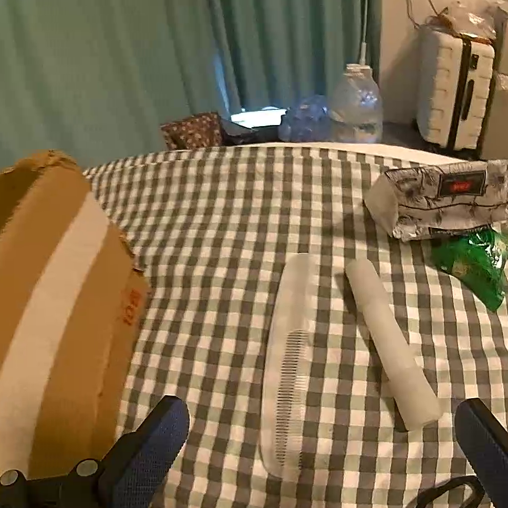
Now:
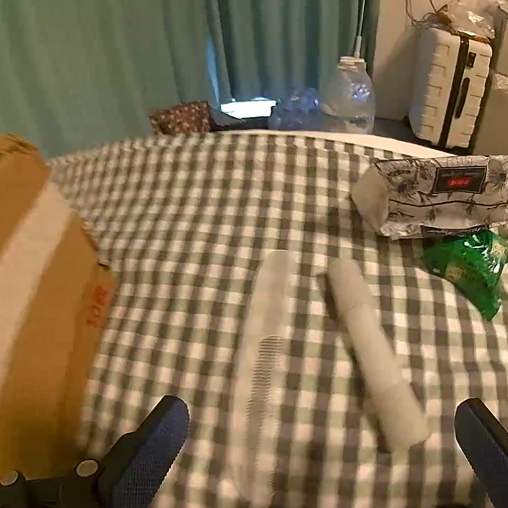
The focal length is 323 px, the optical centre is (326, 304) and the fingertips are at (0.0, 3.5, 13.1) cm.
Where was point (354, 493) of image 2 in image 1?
[374, 469]
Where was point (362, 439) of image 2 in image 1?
[381, 420]
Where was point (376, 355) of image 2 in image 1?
[391, 345]
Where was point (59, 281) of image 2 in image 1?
[99, 285]
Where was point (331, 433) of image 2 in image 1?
[353, 415]
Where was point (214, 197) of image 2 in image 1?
[237, 206]
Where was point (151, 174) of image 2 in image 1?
[176, 186]
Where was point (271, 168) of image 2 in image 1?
[290, 179]
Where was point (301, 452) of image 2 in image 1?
[327, 432]
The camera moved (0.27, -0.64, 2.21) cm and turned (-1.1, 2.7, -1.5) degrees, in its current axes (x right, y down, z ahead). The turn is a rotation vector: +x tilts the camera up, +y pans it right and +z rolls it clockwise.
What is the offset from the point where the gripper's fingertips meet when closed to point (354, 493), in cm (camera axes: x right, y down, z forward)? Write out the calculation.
Match in image 1: (374, 469)
Lens distortion: too large to triangulate
Estimated depth ≈ 14.6 cm
Right of the camera ≈ 1.5 cm
Down from the camera ≈ 9.8 cm
Offset = (right, down, depth) - fingertips = (1.5, 9.8, 14.6) - (0.0, 3.5, 13.1) = (1.5, 6.3, 1.5) cm
Between the fingers? no
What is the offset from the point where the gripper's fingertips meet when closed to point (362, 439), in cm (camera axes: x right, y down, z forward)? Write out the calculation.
Match in image 1: (381, 420)
Lens distortion: small
Without the rotation = (381, 420) rotated by (1.1, -2.7, 1.5) degrees = (362, 413)
Disparity in y = 413 - 439 = -26 px
Pixels from centre = 413 - 304 = 109 px
Depth = (focal length * move down - pixels from centre * move ahead) / disparity = (323 * (-0.64) - 109 * 2.21) / (-26) = (-206.72 - 240.89) / (-26) = -447.61 / (-26) = 17.2 cm
Right of the camera ≈ 2.0 cm
Down from the camera ≈ 7.7 cm
Offset = (right, down, depth) - fingertips = (2.0, 7.7, 17.2) - (0.0, 3.5, 13.1) = (2.0, 4.2, 4.1) cm
Between the fingers? no
